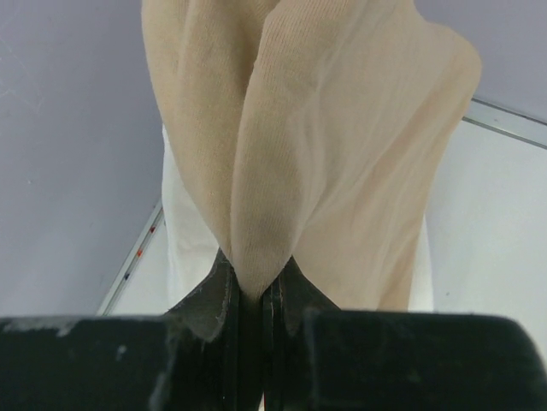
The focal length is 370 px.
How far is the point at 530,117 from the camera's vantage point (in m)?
0.41

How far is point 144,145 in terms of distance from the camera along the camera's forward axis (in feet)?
1.55

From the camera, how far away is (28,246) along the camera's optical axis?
0.39m

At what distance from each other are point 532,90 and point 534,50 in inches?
2.43

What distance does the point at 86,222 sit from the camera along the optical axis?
44.6cm

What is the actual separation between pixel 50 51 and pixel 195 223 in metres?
0.20

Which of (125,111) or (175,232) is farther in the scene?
(125,111)

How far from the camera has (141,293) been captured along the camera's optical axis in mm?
478

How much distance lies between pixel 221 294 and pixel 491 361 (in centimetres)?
6.7

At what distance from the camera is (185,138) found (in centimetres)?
11.0

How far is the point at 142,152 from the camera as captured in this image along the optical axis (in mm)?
477

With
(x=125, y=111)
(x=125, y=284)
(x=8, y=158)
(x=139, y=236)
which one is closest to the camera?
(x=8, y=158)

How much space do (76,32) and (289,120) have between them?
0.32 m

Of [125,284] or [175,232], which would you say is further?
[125,284]

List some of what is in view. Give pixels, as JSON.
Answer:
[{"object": "plain tan t-shirt", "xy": [313, 154]}]

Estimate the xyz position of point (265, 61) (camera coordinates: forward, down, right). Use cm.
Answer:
(9.5, -3.7, -0.2)

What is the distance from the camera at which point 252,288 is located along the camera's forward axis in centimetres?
10.4

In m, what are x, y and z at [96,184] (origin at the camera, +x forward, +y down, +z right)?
(0.431, -0.025, -0.210)
